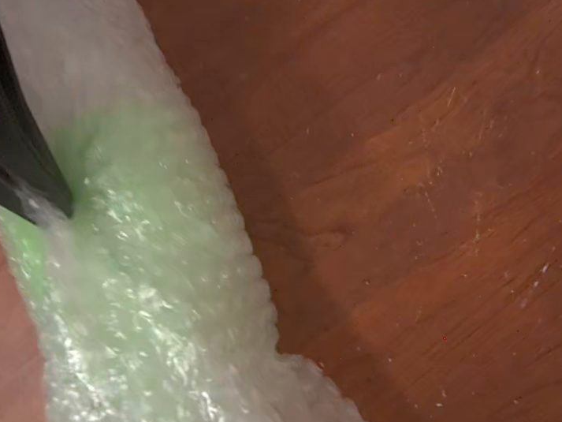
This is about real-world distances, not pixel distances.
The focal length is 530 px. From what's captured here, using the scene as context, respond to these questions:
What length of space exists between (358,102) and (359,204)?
0.048 meters

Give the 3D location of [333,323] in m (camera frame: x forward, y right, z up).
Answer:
(0.235, 0.022, -0.048)

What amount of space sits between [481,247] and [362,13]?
0.123 metres

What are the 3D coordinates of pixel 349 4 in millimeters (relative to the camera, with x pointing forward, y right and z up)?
(280, 33, 95)

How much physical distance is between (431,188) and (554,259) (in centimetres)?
6.0

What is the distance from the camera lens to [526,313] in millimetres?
236

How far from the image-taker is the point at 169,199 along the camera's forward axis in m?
0.182

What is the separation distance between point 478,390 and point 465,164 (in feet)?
0.314

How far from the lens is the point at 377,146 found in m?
0.258

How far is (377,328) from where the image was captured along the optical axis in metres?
0.235

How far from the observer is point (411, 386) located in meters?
0.228

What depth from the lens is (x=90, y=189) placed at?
17.9 centimetres

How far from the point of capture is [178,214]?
181mm

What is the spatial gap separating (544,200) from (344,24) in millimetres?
123

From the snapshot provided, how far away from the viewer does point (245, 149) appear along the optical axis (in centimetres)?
25.8

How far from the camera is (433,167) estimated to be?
0.837 feet

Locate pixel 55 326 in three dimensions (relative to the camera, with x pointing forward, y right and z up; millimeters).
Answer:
(169, -75, -36)
